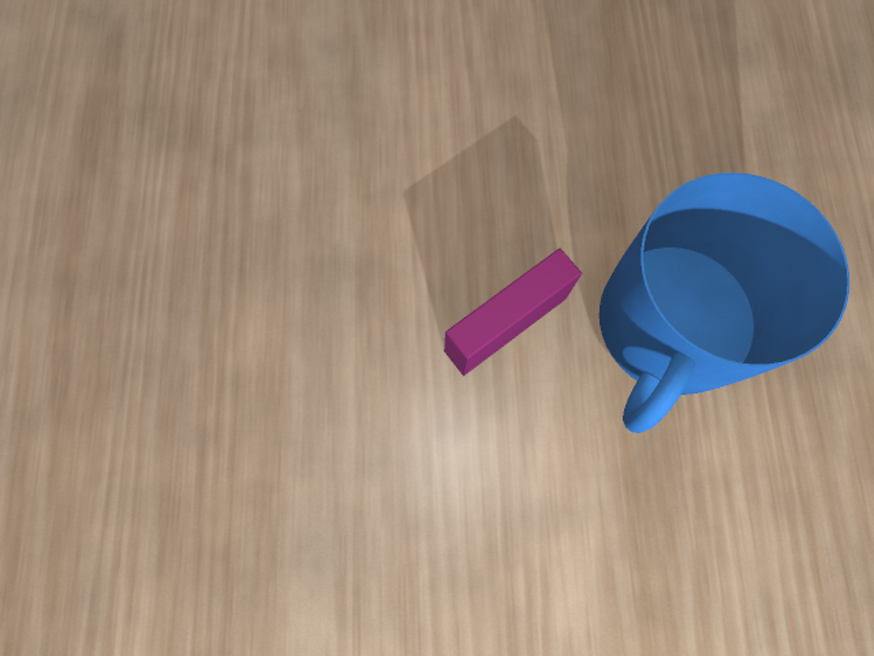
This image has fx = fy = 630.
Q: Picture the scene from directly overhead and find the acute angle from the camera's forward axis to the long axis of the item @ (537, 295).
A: About 52 deg.
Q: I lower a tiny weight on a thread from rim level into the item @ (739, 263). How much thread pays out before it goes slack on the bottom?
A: About 0.077 m.
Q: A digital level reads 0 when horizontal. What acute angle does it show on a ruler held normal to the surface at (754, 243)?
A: About 2 deg.
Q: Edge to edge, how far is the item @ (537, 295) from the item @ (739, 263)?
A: About 0.017 m.
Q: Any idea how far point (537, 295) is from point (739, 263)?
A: About 0.119 m.
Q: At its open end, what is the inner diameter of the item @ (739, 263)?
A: About 0.085 m.
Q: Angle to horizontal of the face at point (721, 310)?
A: About 0 deg.
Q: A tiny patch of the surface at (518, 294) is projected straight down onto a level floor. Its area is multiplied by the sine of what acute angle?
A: About 90 deg.
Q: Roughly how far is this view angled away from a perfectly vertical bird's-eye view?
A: About 16 deg.
